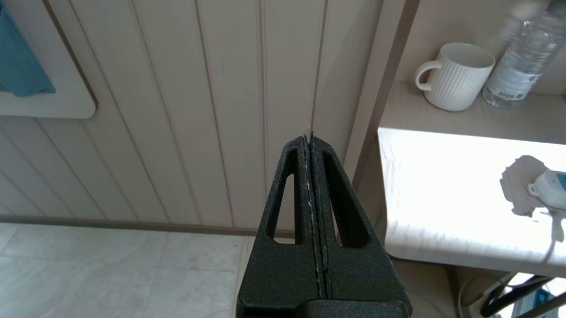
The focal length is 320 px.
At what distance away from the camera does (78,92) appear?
67.4 cm

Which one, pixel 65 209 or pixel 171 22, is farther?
pixel 65 209

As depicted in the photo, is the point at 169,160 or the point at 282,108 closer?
the point at 282,108

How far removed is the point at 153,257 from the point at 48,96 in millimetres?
589

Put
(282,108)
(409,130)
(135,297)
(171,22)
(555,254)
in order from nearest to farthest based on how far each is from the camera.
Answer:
(555,254) → (409,130) → (171,22) → (282,108) → (135,297)

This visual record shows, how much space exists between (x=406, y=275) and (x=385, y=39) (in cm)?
85.1

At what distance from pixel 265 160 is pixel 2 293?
95.8cm

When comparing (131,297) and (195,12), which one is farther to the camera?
(131,297)

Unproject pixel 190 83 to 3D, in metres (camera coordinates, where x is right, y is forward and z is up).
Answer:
(-0.196, 0.663, 0.161)

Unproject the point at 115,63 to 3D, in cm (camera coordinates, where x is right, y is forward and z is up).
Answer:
(-34.3, 63.4, 19.6)

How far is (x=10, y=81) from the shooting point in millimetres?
623

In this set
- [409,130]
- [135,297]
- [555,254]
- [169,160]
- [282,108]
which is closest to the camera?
[555,254]

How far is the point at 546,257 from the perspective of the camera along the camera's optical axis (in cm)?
38.9

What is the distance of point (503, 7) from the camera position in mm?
492

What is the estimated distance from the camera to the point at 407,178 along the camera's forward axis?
0.45 metres

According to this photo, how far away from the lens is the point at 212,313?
3.035 ft

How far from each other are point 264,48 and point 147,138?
39.3 centimetres

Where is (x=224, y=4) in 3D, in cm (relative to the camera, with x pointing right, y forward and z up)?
(-10.3, 54.3, 27.0)

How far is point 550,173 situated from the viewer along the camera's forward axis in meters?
0.43

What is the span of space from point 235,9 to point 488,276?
37.69 inches

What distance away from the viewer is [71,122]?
0.75 metres

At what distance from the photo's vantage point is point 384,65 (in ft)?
1.42

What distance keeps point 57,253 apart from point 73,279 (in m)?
0.13
